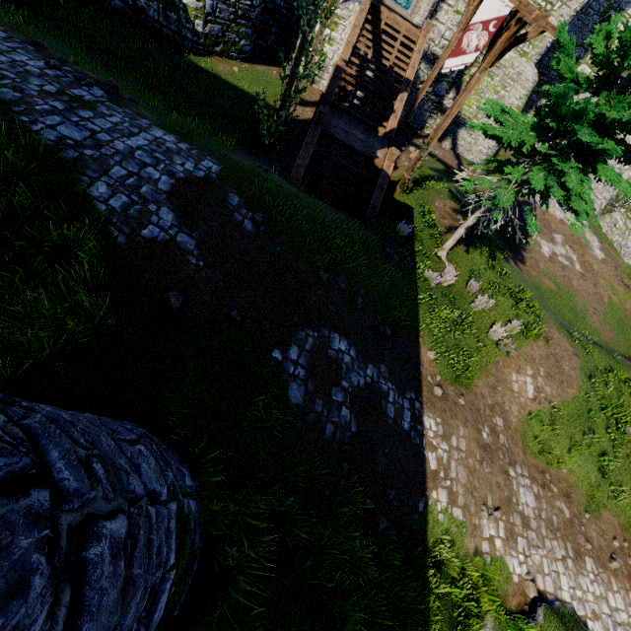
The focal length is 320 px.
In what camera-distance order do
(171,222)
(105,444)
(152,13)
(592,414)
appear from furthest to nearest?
1. (152,13)
2. (592,414)
3. (171,222)
4. (105,444)

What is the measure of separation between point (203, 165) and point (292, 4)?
59.7ft

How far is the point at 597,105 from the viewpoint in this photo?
9.03m

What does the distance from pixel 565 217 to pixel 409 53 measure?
18.1 meters

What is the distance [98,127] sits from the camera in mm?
6184

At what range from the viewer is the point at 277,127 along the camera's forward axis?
1267 centimetres

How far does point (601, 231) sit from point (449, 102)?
1670cm

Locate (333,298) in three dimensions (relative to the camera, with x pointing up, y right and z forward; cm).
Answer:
(43, 46, 793)

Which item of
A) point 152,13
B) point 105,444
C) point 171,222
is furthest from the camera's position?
point 152,13

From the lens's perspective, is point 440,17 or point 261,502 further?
point 440,17

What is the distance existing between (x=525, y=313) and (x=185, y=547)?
14613 mm

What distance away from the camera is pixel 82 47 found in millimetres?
12281

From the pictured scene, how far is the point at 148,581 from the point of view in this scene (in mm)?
2443

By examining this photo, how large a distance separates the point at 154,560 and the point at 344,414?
487 cm

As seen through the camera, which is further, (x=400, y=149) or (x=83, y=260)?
(x=400, y=149)

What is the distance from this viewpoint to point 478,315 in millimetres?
12680

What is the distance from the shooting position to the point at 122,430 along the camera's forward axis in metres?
3.24

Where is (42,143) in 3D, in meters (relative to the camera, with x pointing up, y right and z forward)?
(2.68, -4.25, 4.92)

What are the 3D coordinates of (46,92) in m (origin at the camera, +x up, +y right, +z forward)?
(4.30, -5.17, 6.07)

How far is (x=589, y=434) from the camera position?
11.4m

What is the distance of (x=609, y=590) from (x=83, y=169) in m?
16.6

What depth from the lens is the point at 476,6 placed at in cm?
1339

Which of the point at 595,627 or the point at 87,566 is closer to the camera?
the point at 87,566
